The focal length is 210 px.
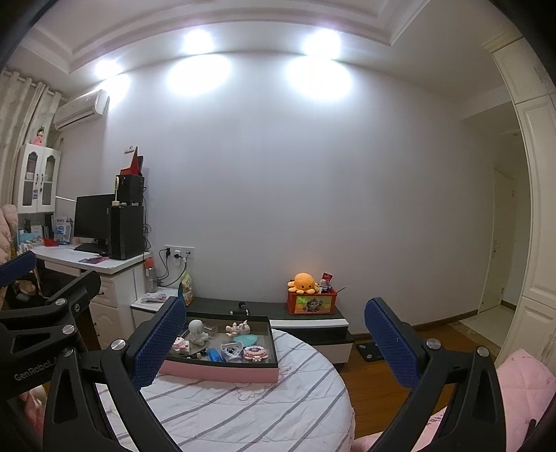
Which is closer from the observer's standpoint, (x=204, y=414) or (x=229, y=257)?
(x=204, y=414)

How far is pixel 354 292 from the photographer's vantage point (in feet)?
5.371

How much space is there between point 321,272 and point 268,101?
4.599 feet

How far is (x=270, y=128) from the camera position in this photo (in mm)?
1459

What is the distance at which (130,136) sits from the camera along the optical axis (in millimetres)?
1392

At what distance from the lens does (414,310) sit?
5.590ft

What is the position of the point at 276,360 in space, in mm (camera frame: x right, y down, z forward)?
(7, 262, 410)

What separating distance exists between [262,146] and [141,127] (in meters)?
1.082

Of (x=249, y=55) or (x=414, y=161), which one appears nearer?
(x=249, y=55)

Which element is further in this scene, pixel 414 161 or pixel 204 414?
pixel 414 161

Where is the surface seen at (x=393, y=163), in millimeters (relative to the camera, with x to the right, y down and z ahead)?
(1024, -637, 1540)

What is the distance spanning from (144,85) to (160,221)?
4.401ft

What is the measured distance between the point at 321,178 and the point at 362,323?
4.188 feet

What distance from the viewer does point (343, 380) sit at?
3.820 feet

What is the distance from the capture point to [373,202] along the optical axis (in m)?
1.565

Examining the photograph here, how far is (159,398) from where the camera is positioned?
28.7 centimetres

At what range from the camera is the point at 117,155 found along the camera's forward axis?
1.403 meters
